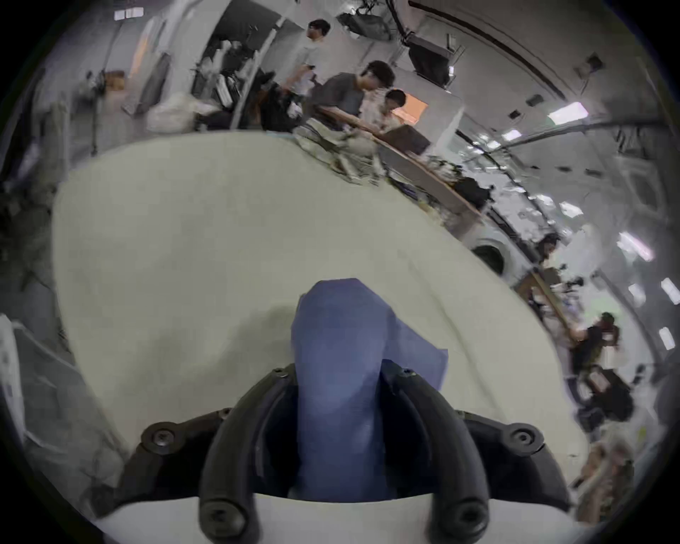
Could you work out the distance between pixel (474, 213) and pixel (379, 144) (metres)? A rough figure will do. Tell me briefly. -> Roughly 0.78m.
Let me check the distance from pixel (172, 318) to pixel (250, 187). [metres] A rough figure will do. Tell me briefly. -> Estimated: 0.27m.
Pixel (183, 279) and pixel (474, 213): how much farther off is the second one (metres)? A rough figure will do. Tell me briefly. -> Around 0.95m deeper.
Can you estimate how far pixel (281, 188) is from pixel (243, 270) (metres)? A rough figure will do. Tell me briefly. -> Around 0.22m, point to point.
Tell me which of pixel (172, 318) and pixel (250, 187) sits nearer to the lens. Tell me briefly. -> Pixel (172, 318).
